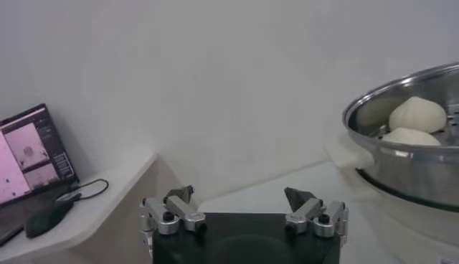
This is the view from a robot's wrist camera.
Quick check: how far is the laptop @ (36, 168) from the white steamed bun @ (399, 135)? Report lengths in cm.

89.9

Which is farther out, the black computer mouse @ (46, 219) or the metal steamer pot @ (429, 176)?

black computer mouse

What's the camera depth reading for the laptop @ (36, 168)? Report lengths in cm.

69.7

